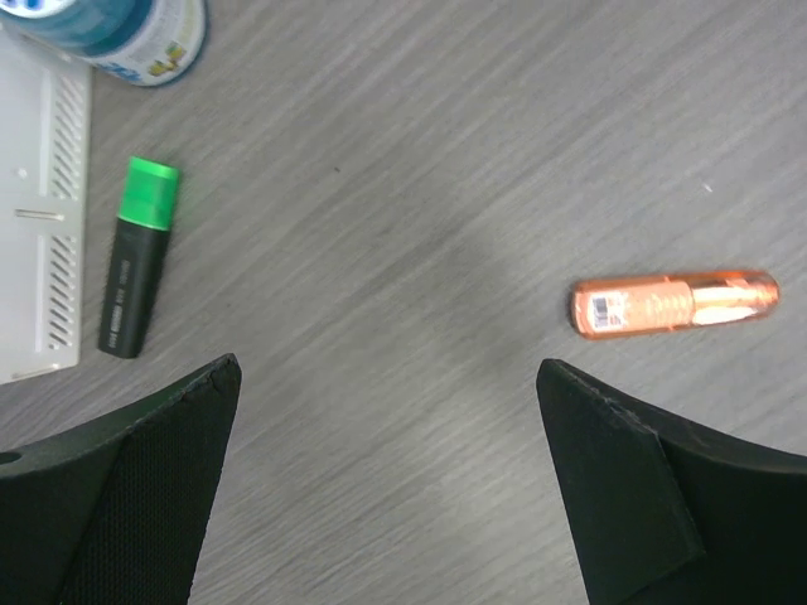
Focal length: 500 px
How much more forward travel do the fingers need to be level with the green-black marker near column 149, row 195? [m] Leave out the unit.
0.120

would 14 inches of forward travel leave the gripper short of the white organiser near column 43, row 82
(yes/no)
no

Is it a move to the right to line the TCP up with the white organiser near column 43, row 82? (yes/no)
no

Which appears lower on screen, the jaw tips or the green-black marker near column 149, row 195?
the jaw tips

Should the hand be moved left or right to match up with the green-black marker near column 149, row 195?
left

